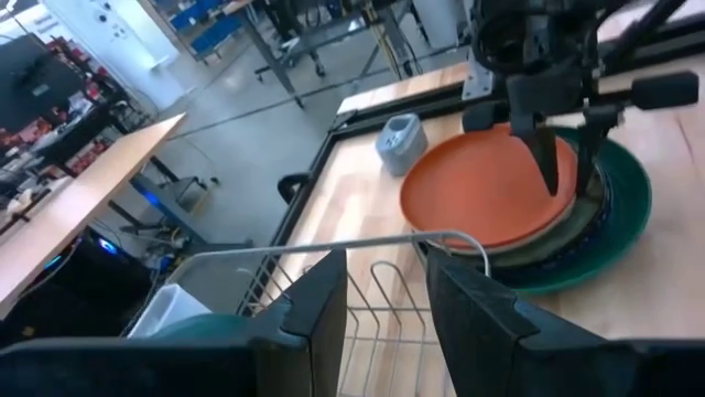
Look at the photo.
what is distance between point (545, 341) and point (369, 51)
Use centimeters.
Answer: ~364.4 cm.
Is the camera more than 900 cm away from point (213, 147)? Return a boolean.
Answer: False
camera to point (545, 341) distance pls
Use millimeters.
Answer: ~56 mm.
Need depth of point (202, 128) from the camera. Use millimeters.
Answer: ~4166 mm.
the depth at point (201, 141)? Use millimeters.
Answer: ~3879 mm.
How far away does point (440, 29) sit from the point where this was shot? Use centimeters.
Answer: ~268.9 cm.
